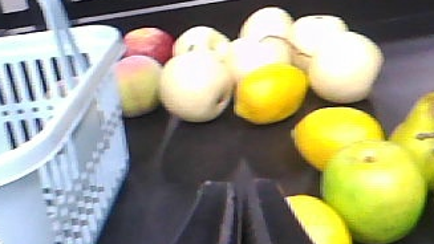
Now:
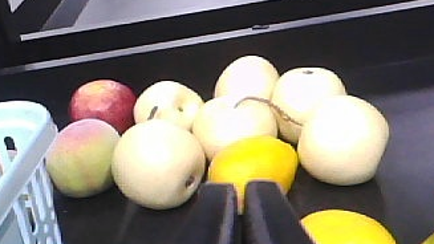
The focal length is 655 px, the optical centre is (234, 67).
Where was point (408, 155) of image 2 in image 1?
[398, 83]
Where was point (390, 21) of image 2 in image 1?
out of view
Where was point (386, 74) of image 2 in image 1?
[385, 27]
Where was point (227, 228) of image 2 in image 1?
on the gripper
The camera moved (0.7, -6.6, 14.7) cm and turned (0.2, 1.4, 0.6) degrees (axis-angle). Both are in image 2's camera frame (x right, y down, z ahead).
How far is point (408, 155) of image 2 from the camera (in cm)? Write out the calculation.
In image 1: (398, 83)
Lens distortion: small
With the camera's turn undone = (398, 83) rotated by (-0.2, -1.4, -0.6) degrees = (381, 84)
Parallax in y = 84 - 155 = -71 px
Pixels from centre = 84 - 67 = 17 px
Depth = (focal length × move down - pixels from centre × move ahead) / parallax = (655 × (-6.6) - 17 × 14.7) / (-71) = (-4323 - 249.9) / (-71) = -4572.9 / (-71) = 64.4 cm
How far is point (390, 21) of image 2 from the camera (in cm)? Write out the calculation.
In image 1: out of view, so can't triangulate
Depth by eye ≈ 80.3 cm
